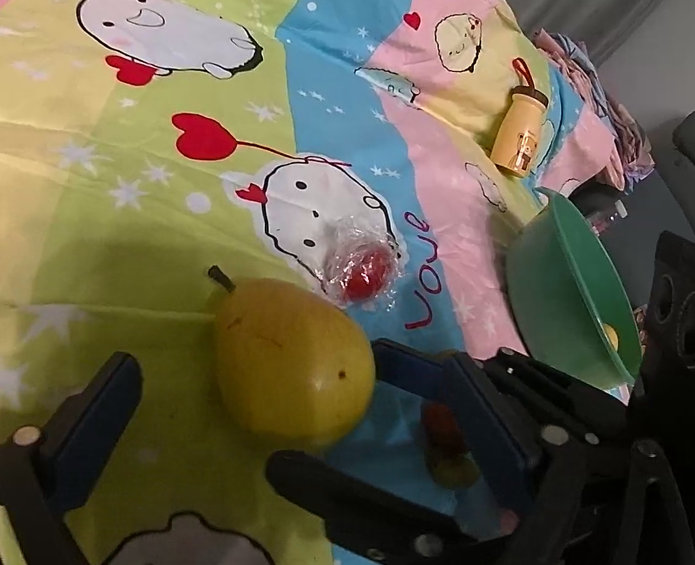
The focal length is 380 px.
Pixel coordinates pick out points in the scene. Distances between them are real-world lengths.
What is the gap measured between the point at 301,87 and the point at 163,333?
0.252 meters

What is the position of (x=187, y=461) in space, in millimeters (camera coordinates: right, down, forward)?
(-53, 63, 111)

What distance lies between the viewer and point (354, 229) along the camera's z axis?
0.230m

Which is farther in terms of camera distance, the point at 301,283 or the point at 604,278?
the point at 604,278

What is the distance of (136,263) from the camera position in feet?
0.434

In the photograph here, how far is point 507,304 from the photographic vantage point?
313mm

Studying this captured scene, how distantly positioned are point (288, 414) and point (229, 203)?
0.379 ft

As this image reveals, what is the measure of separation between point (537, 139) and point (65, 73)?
0.591m

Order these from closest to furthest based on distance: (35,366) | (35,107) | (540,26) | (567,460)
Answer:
(567,460) < (35,366) < (35,107) < (540,26)

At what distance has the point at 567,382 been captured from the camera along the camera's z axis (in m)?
0.155

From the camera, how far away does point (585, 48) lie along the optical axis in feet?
2.099

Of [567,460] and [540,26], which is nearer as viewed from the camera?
[567,460]

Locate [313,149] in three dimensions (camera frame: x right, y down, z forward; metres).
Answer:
(-0.022, -0.092, 0.249)

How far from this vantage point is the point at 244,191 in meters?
0.189

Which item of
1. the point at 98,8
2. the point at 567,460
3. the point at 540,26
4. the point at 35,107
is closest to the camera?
the point at 567,460

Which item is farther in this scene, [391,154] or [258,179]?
[391,154]

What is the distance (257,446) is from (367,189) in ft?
0.632

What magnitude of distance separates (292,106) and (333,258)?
146 millimetres

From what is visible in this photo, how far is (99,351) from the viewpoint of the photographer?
106mm

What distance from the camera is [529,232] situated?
1.026 feet

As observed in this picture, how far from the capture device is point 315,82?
0.315 m

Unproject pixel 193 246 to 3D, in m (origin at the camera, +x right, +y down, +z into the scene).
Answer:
(-0.067, -0.015, 0.154)

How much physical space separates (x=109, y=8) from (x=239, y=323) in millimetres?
279
